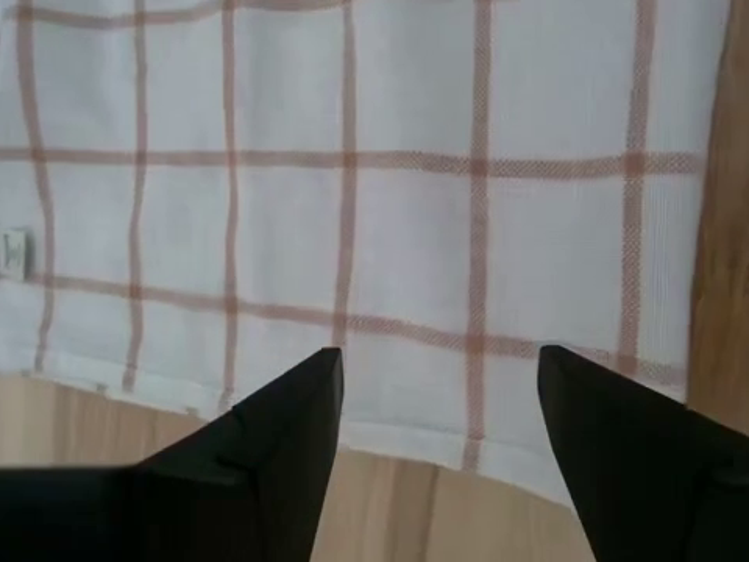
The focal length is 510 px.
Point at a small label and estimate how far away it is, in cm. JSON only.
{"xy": [13, 264], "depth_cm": 27.4}
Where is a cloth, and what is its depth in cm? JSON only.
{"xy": [384, 178], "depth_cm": 20.3}
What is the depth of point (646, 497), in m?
0.070
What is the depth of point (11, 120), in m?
0.270
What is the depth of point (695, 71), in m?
0.166
